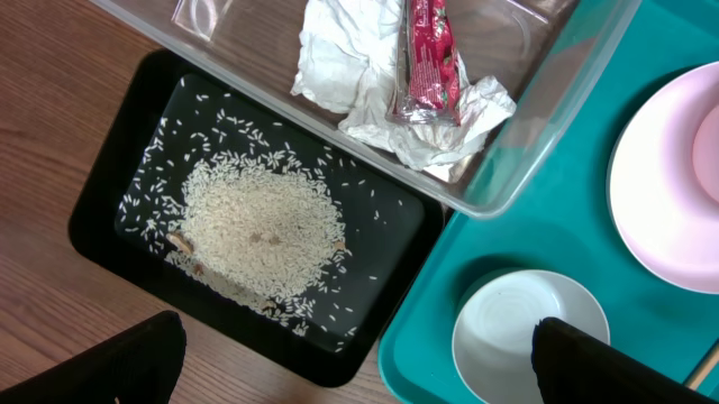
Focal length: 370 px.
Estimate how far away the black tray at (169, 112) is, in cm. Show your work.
Real size ≈ 28.3 cm
Edge pixels: (105, 142), (398, 306)
Apparent size = √((398 - 105)² + (306 - 142)²) = 336 px
Depth = focal length × real size / apparent size = 370 × 28.3 / 336 = 31.2 cm
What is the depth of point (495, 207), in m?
0.22
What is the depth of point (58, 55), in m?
0.32
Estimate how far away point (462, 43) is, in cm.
30.1
